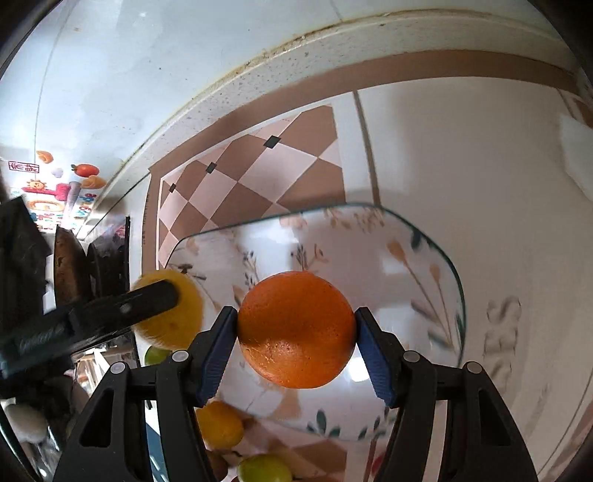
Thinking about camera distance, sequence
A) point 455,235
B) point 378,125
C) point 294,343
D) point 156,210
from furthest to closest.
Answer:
point 156,210, point 378,125, point 455,235, point 294,343

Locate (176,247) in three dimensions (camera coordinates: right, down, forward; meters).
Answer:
(-0.120, -0.005, 0.211)

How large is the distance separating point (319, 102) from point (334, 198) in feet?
0.306

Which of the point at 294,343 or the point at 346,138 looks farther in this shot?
the point at 346,138

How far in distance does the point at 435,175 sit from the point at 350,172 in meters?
0.062

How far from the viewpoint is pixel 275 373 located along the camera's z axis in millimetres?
99

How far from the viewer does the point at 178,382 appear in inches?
2.24

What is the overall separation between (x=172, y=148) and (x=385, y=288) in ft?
1.048

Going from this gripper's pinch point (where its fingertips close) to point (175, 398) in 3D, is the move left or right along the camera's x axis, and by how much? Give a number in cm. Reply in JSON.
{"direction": "left", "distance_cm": 3.6}

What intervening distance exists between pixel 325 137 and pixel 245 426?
30.1 cm

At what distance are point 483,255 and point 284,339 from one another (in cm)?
13.1

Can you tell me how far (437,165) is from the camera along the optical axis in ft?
0.409

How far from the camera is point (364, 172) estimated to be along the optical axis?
0.151 metres

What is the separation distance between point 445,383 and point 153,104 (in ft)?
1.085

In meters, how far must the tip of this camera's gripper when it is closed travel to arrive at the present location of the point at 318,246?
0.049

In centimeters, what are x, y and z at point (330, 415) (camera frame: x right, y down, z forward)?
(2.6, 11.9, 13.4)

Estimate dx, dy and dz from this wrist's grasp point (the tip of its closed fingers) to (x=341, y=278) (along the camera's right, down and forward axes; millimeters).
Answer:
(30, -19, 19)

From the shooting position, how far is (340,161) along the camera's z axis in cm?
16.0

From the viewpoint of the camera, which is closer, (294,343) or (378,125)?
(294,343)

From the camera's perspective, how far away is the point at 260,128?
0.200m

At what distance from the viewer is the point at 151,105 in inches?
7.30

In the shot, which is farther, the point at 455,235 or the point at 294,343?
the point at 455,235

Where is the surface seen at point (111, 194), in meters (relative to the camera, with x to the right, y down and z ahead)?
(-0.401, -0.125, 0.367)

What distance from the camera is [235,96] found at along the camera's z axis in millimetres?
192

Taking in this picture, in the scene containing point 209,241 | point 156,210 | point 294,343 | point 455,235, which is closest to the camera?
point 294,343

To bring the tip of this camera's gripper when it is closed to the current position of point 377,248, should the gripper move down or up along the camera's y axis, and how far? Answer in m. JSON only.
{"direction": "up", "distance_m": 0.039}

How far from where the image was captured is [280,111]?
0.620 feet
